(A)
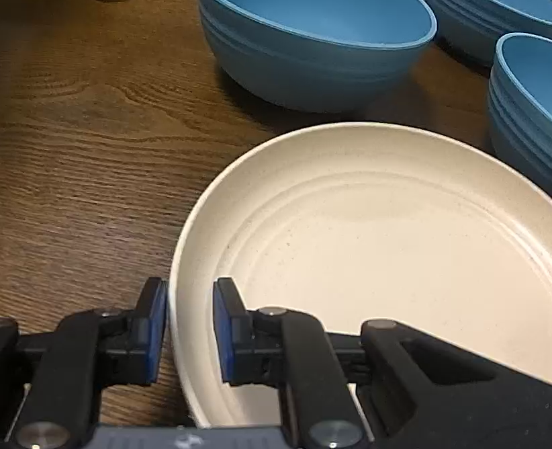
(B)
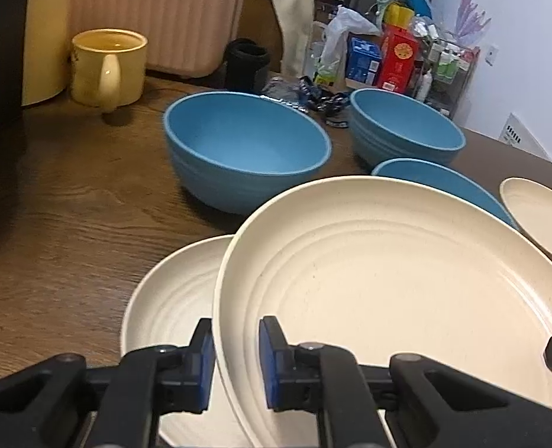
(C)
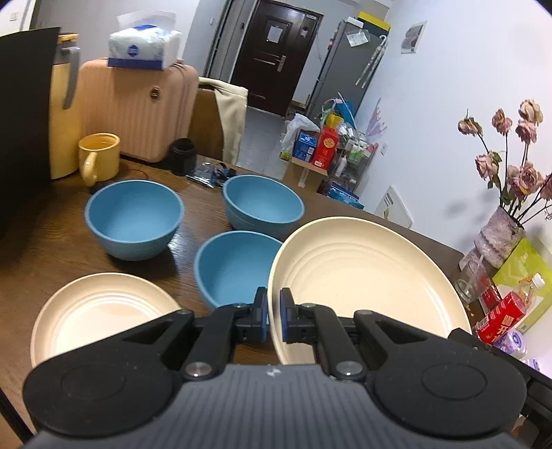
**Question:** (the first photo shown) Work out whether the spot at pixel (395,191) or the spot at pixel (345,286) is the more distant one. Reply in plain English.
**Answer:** The spot at pixel (395,191) is the more distant one.

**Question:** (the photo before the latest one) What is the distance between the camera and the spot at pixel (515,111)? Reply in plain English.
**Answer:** The depth is 1544 mm.

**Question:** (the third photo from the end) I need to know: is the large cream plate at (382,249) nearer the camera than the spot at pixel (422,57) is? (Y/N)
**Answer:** Y

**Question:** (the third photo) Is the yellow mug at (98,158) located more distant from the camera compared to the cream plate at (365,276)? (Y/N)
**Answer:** Y

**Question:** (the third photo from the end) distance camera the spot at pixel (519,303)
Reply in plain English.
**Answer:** It's about 206 mm away.

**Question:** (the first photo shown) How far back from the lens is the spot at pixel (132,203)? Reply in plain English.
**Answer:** It's about 231 mm away.

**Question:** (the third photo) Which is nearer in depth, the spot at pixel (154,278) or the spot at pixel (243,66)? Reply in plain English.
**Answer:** That would be the spot at pixel (154,278).

